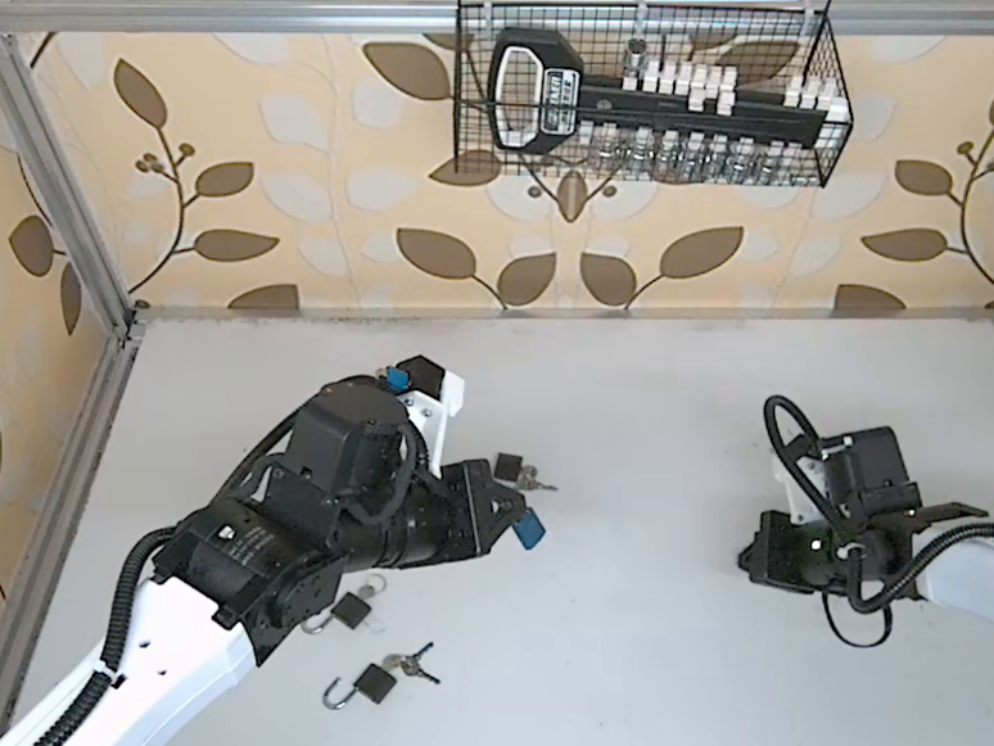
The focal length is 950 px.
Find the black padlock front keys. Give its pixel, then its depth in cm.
(376, 682), 91.5 cm
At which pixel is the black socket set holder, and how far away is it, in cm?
(542, 94), 85.8 cm
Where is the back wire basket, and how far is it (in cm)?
(566, 73), 84.0 cm
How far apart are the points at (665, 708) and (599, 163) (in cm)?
52.3
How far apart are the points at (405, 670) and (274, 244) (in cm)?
56.8
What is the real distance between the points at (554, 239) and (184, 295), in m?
0.498
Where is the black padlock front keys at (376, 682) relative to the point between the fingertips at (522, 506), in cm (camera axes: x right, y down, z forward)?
-13.9, 18.9, 18.0
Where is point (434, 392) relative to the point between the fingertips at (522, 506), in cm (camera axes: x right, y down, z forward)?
-6.3, -8.8, -5.5
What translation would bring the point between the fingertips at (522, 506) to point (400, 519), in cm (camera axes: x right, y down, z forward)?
-8.0, -0.4, -12.2
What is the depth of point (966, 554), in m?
0.635
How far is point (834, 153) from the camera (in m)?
0.872
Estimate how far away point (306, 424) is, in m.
0.551
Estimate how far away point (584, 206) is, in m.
1.141
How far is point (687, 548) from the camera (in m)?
0.992
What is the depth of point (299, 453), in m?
0.554
